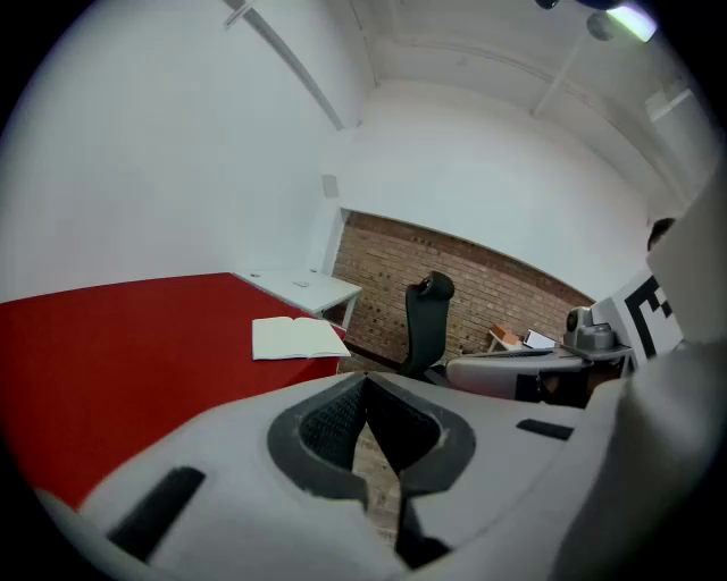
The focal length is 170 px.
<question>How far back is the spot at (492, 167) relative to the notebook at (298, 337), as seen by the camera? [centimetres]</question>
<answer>about 61.8cm</answer>
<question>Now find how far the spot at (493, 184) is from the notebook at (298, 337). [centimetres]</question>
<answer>about 185.7cm</answer>
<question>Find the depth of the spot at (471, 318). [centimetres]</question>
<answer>about 149.6cm</answer>
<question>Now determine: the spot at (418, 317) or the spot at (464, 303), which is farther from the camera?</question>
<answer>the spot at (464, 303)</answer>
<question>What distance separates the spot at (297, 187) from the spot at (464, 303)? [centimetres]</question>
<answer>about 176.1cm</answer>
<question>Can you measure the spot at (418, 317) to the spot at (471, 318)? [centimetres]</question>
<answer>about 86.9cm</answer>
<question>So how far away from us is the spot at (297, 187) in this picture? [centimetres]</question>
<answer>about 114.4cm</answer>
